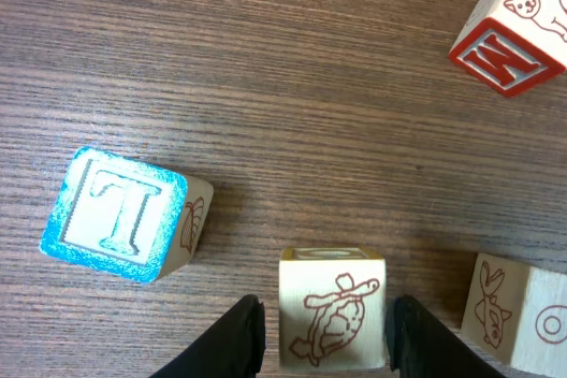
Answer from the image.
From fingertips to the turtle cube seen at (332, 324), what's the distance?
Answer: I'd put it at 0.4 centimetres.
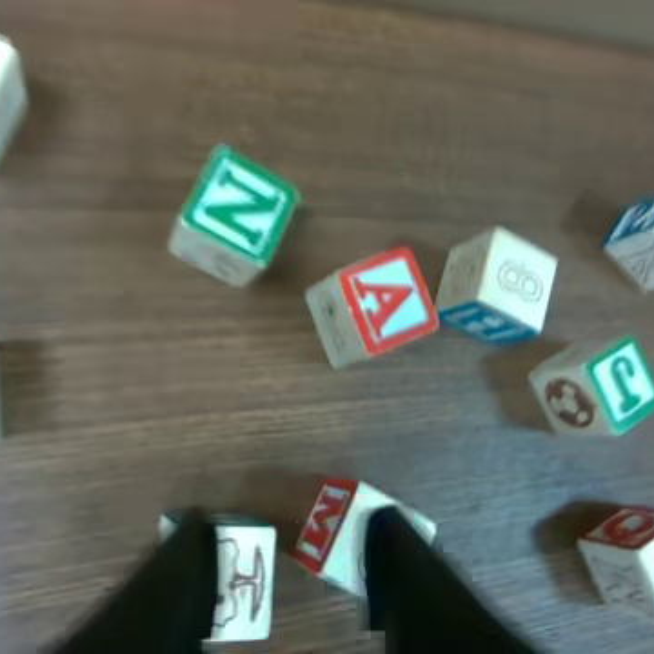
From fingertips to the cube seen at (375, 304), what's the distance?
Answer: I'd put it at 10.5 centimetres.
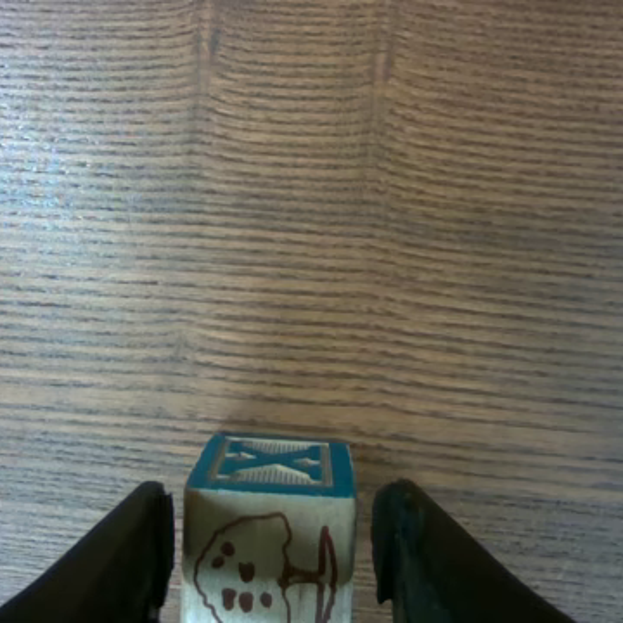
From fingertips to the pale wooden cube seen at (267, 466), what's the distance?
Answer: I'd put it at 1.1 centimetres.
